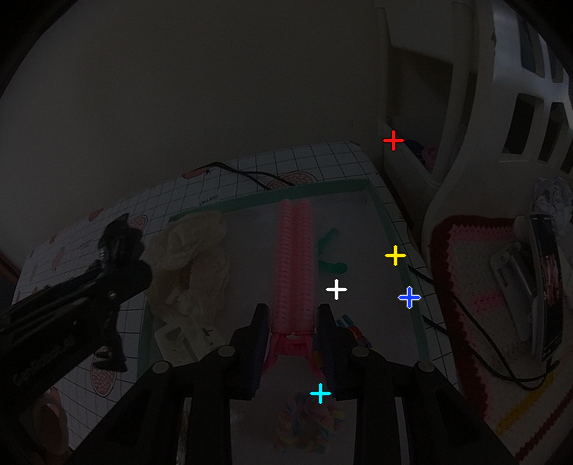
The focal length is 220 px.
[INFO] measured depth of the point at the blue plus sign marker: 14.8 centimeters
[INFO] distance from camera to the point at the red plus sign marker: 31.2 centimeters
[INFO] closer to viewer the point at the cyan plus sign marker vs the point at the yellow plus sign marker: the point at the cyan plus sign marker
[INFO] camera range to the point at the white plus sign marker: 18.2 centimeters
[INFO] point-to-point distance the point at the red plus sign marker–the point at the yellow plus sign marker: 25.6 centimeters
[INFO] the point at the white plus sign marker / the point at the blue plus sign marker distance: 6.2 centimeters
